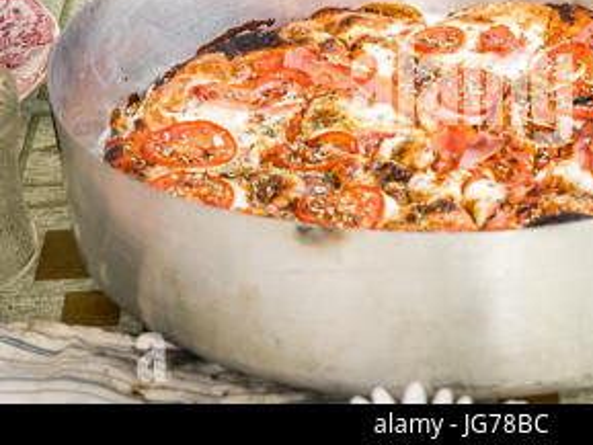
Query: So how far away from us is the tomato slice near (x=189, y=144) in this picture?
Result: Roughly 40.1 inches.
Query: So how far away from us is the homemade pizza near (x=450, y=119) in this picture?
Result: Roughly 41.0 inches.
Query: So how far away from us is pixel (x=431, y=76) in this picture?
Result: Roughly 42.9 inches.
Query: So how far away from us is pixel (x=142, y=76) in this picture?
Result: Roughly 43.1 inches.
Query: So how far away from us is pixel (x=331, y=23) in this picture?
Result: Roughly 45.0 inches.
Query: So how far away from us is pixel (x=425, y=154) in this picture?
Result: Roughly 39.7 inches.
